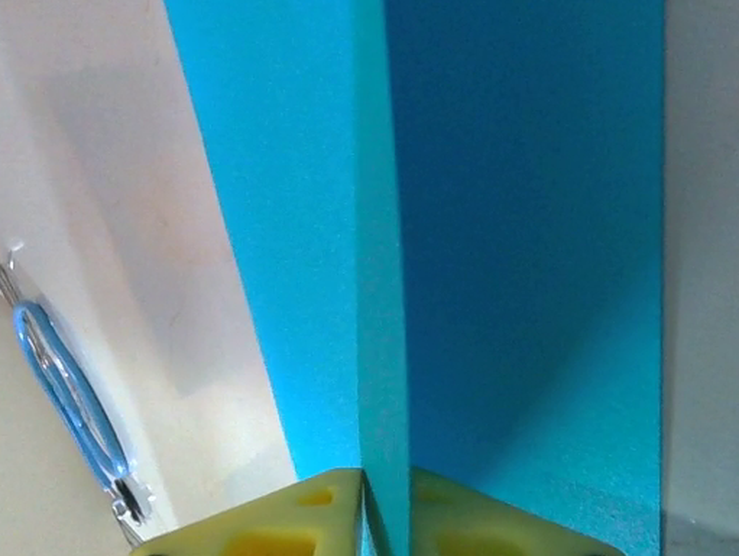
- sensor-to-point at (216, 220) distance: 151 millimetres
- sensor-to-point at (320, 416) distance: 148 millimetres
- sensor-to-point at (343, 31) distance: 89 millimetres
